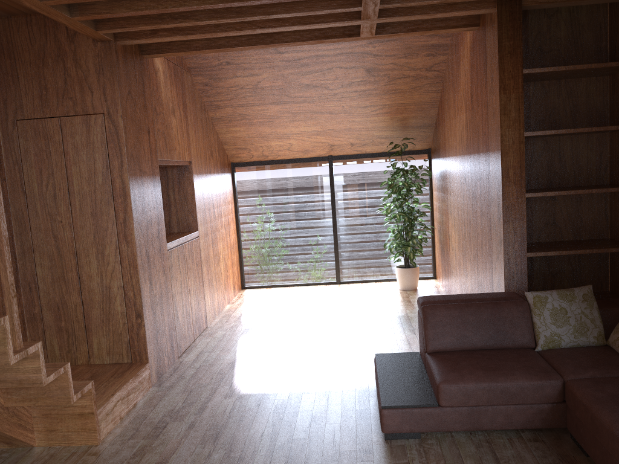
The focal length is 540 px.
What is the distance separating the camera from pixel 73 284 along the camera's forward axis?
3.61 meters

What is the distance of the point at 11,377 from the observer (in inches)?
96.1

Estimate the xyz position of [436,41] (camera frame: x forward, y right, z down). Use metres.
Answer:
(4.73, 1.04, -1.70)

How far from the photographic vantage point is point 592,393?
2419mm

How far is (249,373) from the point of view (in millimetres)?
3790

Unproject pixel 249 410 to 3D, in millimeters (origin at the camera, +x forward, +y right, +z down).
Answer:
(3197, -411, 1047)

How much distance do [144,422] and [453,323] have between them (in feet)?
6.19

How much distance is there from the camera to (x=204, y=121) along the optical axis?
5371mm

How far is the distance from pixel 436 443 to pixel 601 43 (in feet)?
9.31

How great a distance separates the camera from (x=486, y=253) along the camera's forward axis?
385cm

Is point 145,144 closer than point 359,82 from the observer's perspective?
Yes

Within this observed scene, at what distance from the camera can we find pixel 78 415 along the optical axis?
9.46 feet

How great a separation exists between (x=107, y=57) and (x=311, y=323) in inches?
110

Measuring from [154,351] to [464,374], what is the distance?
7.05ft

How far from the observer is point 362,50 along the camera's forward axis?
4.80 meters

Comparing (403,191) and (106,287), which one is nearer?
(106,287)

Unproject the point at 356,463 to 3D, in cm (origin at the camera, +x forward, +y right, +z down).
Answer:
(254, 18, 108)

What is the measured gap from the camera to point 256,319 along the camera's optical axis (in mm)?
5187

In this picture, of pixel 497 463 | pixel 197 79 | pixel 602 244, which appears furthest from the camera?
pixel 197 79

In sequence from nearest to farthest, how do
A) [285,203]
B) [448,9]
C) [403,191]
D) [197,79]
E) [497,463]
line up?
[497,463], [448,9], [197,79], [403,191], [285,203]

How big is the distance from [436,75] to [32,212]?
3.68 meters

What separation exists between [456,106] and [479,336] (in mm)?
2336

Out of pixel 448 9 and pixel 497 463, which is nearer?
pixel 497 463
